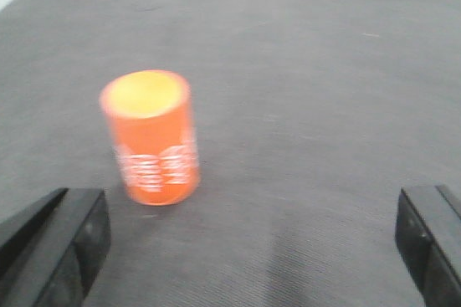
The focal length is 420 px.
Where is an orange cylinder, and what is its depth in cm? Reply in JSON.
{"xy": [145, 104], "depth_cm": 23.6}
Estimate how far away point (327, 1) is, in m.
0.53
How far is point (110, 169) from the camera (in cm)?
30.2
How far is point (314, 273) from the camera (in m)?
0.25
